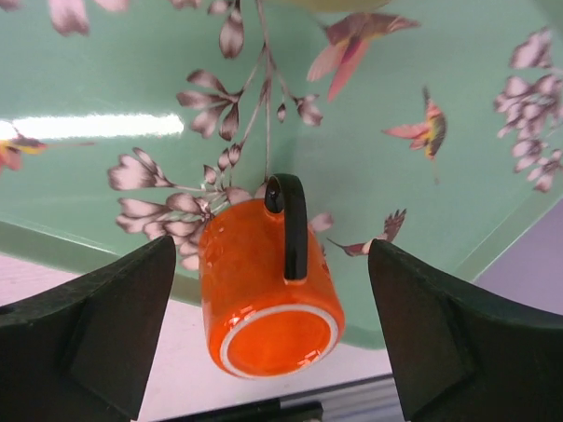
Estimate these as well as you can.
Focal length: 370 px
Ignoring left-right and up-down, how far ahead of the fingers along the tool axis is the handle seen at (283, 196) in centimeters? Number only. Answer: 4.5
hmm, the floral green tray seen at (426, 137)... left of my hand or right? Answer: right
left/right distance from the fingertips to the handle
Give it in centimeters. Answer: 0.6 to the right
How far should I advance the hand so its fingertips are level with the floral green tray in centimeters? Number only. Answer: 11.9
